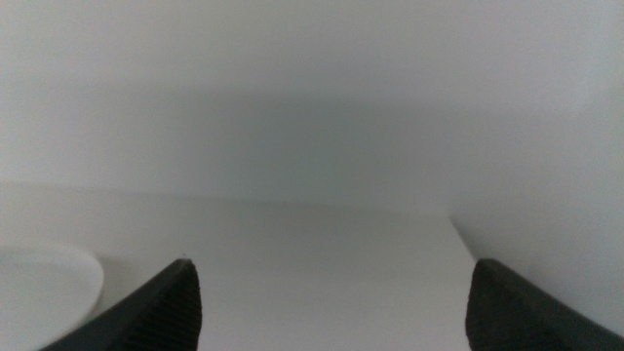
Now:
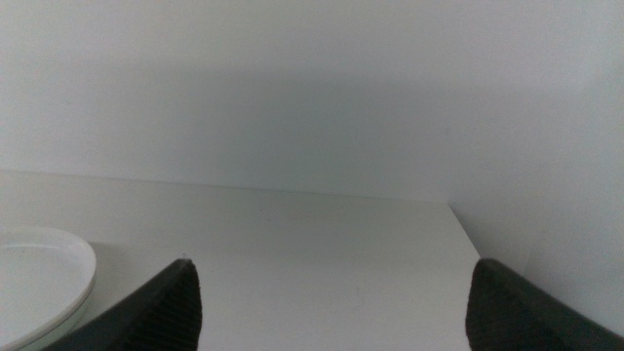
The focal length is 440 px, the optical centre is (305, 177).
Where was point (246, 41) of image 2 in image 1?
[248, 58]
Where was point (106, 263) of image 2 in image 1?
[113, 278]
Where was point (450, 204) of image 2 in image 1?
[451, 216]
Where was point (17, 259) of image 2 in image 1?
[25, 274]
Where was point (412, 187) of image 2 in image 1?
[413, 199]
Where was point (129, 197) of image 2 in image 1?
[134, 211]
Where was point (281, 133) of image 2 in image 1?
[283, 147]
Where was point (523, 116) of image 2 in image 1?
[520, 129]
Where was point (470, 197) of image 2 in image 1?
[470, 209]
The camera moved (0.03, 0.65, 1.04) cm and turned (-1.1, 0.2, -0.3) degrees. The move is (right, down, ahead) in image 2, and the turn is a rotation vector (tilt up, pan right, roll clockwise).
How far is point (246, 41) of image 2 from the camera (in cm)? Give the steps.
In image 1: (248, 58)
Lens distortion: small
With the camera's turn undone = (248, 58) rotated by (1.1, -0.2, 0.3) degrees = (247, 49)
Shift in y = 49 - 41 = 8 px, too small to triangulate
Depth ≈ 58.4 cm
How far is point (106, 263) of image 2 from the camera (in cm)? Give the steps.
In image 1: (113, 278)
Lens distortion: small
With the camera's turn undone = (113, 278) rotated by (1.1, -0.2, 0.3) degrees = (111, 268)
Shift in x = 111 - 106 = 5 px, too small to triangulate
Depth ≈ 45.8 cm
